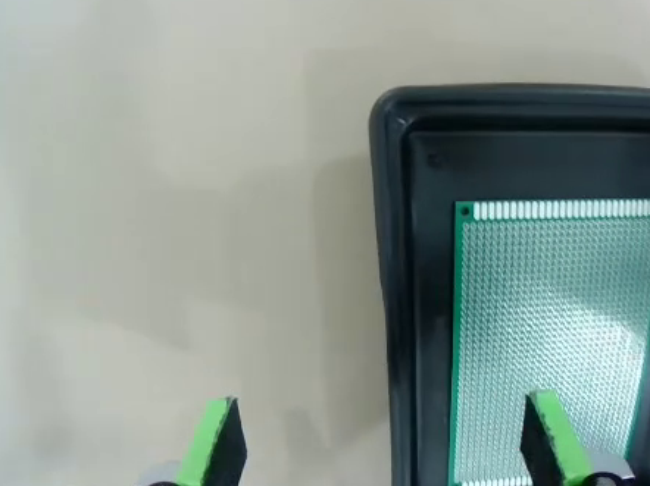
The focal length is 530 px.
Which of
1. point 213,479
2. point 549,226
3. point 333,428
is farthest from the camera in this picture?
point 333,428

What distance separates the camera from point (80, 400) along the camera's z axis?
20.0 centimetres

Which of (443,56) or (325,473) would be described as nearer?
(443,56)

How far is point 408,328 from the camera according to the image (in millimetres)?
152

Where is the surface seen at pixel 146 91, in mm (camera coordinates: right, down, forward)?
(-61, -51, 168)

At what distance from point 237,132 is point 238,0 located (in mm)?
44

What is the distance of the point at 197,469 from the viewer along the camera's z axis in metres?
0.11

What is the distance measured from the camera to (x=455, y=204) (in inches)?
6.69

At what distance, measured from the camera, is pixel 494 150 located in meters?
0.17

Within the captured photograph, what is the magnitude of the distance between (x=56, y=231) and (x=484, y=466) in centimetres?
19.0

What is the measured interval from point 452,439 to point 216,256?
113mm

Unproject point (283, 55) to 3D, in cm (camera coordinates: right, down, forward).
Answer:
(-1.4, -6.0, 16.3)

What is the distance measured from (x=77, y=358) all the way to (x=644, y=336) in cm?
22.5

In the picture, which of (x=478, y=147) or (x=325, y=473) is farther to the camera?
(x=325, y=473)

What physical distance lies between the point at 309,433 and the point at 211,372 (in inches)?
1.75

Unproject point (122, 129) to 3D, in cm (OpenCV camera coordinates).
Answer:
(-7.0, -3.9, 17.2)

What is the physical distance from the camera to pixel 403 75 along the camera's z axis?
0.16m

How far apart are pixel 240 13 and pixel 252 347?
115 millimetres

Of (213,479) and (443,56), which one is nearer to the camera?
(213,479)

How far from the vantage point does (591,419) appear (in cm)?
18.8

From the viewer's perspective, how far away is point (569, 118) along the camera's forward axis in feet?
0.46

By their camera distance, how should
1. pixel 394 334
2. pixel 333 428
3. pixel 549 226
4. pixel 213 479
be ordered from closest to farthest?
pixel 213 479 → pixel 394 334 → pixel 549 226 → pixel 333 428

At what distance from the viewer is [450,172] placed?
0.17 metres
